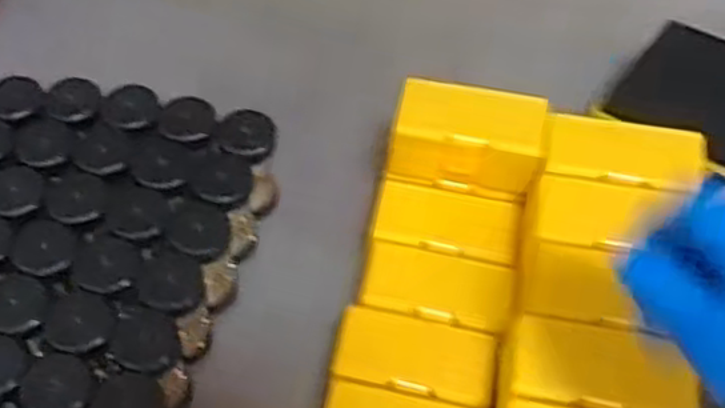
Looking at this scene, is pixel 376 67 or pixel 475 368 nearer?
pixel 475 368

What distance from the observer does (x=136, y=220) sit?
457mm

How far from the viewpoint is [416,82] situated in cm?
49.9

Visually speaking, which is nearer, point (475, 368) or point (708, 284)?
point (708, 284)

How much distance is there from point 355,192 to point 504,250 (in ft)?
0.379

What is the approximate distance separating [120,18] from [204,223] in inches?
9.44

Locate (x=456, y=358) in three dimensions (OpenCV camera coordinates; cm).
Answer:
(4.7, 7.9, 44.8)

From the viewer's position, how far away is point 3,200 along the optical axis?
1.494 ft

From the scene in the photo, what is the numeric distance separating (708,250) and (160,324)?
0.844 feet

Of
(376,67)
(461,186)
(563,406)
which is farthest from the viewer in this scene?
(376,67)

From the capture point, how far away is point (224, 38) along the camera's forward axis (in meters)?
0.627

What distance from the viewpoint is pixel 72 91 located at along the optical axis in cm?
50.2

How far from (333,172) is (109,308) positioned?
0.196m

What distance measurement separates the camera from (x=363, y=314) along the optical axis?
458 mm

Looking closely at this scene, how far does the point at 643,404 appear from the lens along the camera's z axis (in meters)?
0.392

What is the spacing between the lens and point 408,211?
1.642 feet

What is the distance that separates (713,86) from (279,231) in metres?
0.289

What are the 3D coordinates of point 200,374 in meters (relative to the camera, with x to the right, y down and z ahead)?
(-0.089, 0.094, 0.464)

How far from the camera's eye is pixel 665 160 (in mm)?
474

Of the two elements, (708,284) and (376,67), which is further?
(376,67)

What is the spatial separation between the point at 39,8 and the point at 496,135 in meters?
0.353

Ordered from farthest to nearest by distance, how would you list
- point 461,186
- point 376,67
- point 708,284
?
point 376,67, point 461,186, point 708,284

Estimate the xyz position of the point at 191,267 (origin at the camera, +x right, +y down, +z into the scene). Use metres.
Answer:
(-0.090, 0.033, 0.444)
